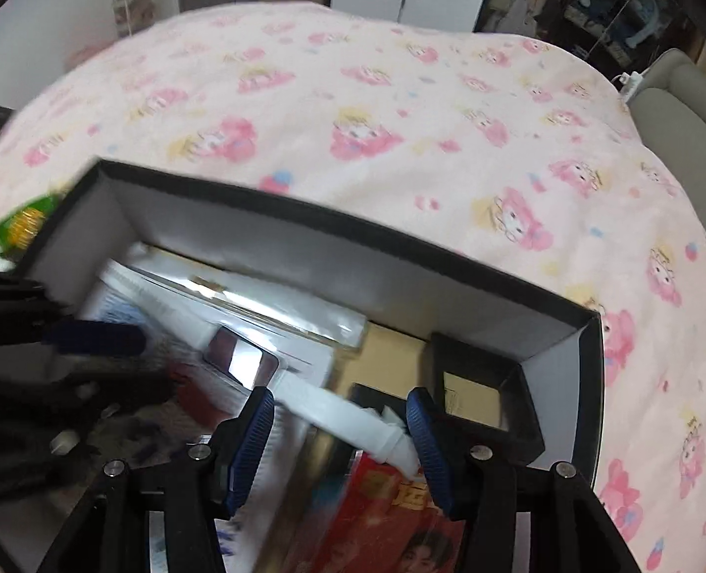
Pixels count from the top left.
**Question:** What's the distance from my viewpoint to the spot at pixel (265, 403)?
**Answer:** About 9.9 centimetres from the camera.

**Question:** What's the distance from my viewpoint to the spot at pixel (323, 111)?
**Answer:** About 32.1 centimetres from the camera.

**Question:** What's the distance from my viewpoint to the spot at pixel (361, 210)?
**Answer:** About 25.1 centimetres from the camera.

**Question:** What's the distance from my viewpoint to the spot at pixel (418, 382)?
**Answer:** About 17.1 centimetres from the camera.

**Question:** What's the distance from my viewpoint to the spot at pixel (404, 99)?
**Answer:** About 37.5 centimetres from the camera.

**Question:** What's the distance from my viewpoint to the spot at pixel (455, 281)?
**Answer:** About 12.8 centimetres from the camera.

